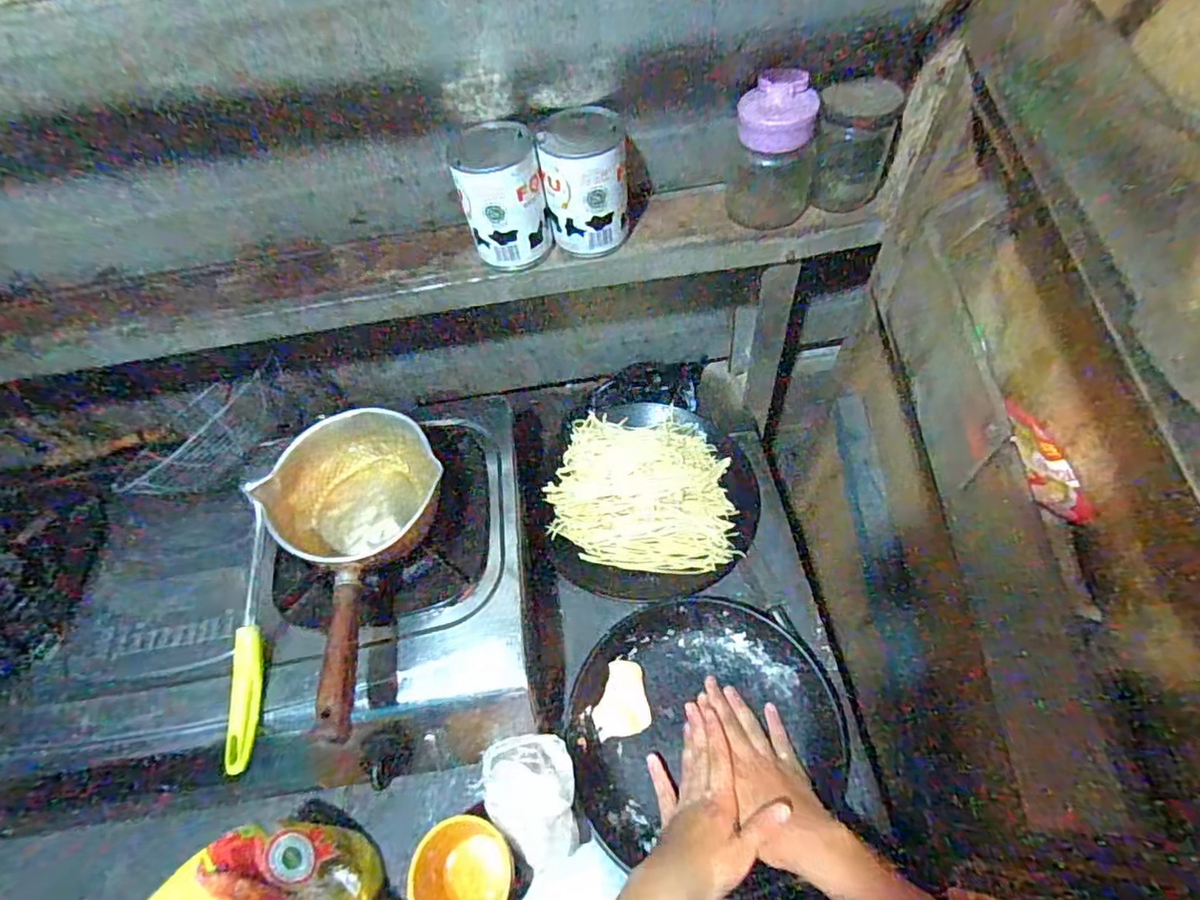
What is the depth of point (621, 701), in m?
0.589
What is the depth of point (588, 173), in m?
0.488
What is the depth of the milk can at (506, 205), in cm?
52.3
